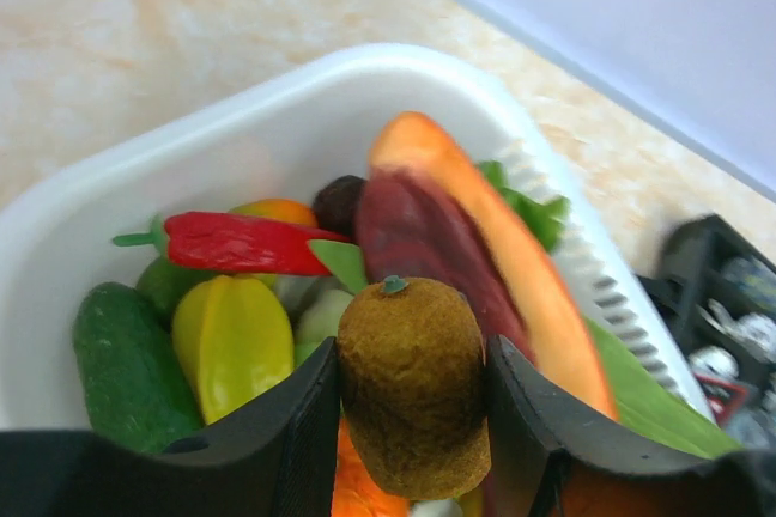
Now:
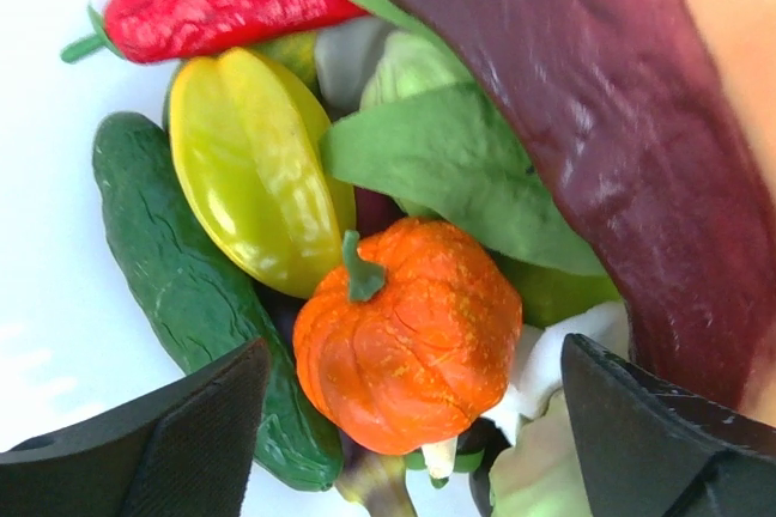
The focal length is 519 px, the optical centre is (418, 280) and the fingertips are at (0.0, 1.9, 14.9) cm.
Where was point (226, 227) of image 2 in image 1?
[219, 401]
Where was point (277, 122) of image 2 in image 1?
[274, 334]
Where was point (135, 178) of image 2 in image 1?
[138, 346]
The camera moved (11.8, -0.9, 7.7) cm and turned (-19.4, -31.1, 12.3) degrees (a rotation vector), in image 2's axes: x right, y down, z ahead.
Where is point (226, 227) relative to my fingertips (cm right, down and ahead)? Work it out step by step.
Same point in image 1: (219, 401)
Lens distortion: small
With the camera's turn undone = (219, 401) rotated by (19.4, 31.1, -12.3) degrees = (522, 226)
Shift in x = 522 - 226 = 296 px
Pixels from centre = 522 - 418 = 104 px
Depth = (focal length * move right - pixels from centre * move ahead) / shift = (519 * 11.8 - 104 * 7.7) / 296 = (6124.2 - 800.8) / 296 = 5323.4 / 296 = 18.0 cm
Right of the camera = (x - centre x) * depth / focal length = (226 - 418) * 18.0 / 519 = -6.7 cm
Down from the camera = (y - centre y) * depth / focal length = (227 - 280) * 18.0 / 519 = -1.8 cm
From the fingertips = (right, down, depth) - fingertips = (-6.7, -1.8, 18.0) - (0.0, 1.9, 14.9) = (-6.7, -3.7, 3.1) cm
Between the fingers? no
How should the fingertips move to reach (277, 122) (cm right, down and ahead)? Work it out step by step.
Same point in image 1: (274, 334)
Lens distortion: small
With the camera's turn undone = (274, 334) rotated by (19.4, 31.1, -12.3) degrees = (559, 151)
Shift in x = 559 - 277 = 282 px
Pixels from centre = 559 - 418 = 141 px
Depth = (focal length * move right - pixels from centre * move ahead) / shift = (519 * 11.8 - 141 * 7.7) / 282 = (6124.2 - 1085.7) / 282 = 5038.5 / 282 = 17.9 cm
Right of the camera = (x - centre x) * depth / focal length = (277 - 418) * 17.9 / 519 = -4.9 cm
Down from the camera = (y - centre y) * depth / focal length = (122 - 280) * 17.9 / 519 = -5.4 cm
From the fingertips = (right, down, depth) - fingertips = (-4.9, -5.4, 17.9) - (0.0, 1.9, 14.9) = (-4.9, -7.3, 3.0) cm
Between the fingers? no
